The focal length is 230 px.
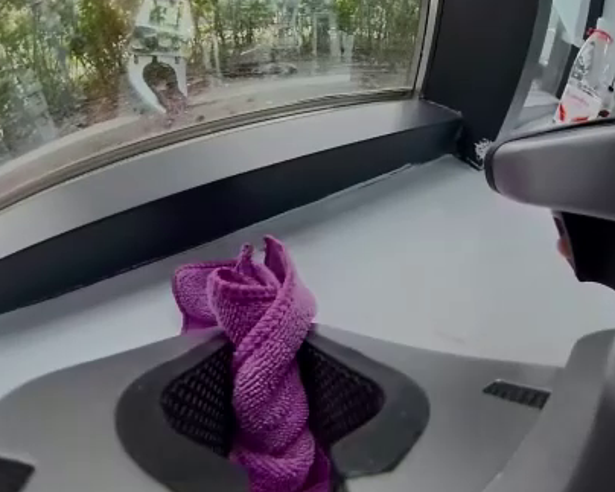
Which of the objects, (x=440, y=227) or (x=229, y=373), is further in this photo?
(x=440, y=227)

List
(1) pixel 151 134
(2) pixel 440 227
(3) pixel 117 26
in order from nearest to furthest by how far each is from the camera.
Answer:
(3) pixel 117 26 → (1) pixel 151 134 → (2) pixel 440 227

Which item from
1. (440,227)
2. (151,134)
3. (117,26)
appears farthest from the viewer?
(440,227)

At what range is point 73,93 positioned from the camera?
0.095 meters

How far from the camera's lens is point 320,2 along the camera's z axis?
0.145m

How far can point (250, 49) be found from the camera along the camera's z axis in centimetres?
15.0

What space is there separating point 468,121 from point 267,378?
12.95 inches

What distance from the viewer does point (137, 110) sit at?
135 millimetres

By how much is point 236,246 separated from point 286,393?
0.106 metres

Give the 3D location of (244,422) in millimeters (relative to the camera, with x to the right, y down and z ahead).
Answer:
(-22, 70, 78)

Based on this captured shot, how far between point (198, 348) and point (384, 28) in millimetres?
333

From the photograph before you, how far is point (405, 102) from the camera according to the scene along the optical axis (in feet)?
0.824

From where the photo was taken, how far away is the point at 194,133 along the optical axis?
0.543ft

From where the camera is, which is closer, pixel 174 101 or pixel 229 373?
pixel 229 373

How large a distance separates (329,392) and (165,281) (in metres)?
0.123

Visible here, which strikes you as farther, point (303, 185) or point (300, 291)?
point (303, 185)

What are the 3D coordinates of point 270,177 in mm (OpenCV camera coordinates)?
(-25, -47, 150)

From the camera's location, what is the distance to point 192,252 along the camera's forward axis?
0.505 feet

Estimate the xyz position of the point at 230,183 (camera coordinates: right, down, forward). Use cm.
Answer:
(-4.8, -3.9, 13.6)

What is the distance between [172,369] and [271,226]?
128 mm

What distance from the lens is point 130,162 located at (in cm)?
13.5

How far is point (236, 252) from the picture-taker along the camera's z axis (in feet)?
0.524

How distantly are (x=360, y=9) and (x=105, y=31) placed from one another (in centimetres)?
23.9
